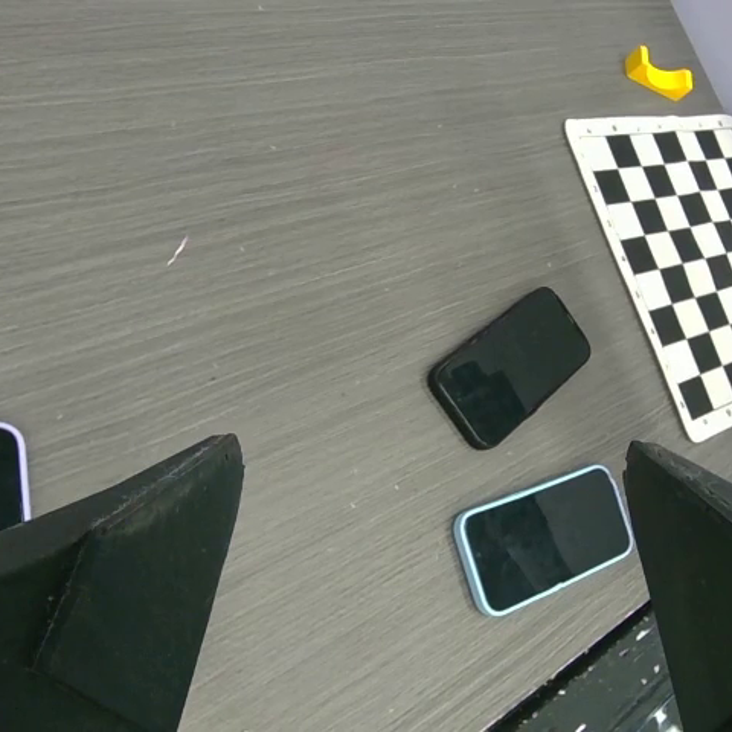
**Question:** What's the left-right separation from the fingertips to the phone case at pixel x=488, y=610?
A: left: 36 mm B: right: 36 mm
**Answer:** B

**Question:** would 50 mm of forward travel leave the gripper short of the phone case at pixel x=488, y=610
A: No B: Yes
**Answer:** B

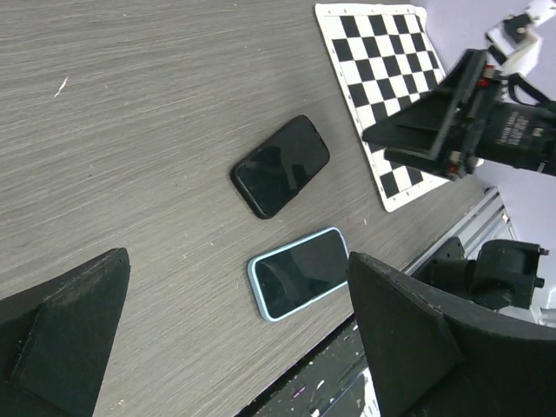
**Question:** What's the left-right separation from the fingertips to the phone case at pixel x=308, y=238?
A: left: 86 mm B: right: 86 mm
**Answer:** B

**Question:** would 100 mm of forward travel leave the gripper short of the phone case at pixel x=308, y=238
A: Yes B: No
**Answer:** A

